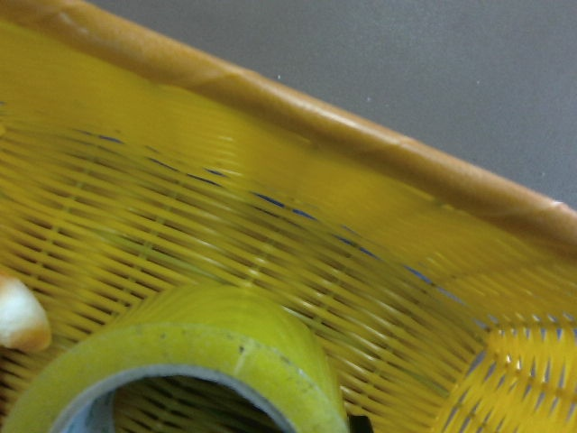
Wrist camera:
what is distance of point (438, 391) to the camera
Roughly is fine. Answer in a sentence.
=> In this image, the depth of point (438, 391) is roughly 17 centimeters.
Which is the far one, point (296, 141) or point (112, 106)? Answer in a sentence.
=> In this photo, of point (296, 141) and point (112, 106), the more distant one is point (112, 106).
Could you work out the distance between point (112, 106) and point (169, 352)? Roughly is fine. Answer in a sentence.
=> The real-world distance between point (112, 106) and point (169, 352) is approximately 8 centimeters.
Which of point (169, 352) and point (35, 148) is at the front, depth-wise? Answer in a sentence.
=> Comparing how far point (169, 352) and point (35, 148) are from the camera, the nearer is point (169, 352).
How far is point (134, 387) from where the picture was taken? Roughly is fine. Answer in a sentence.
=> Measured from the camera, point (134, 387) is 16 centimeters away.
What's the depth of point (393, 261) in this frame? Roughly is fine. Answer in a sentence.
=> The depth of point (393, 261) is 16 centimeters.
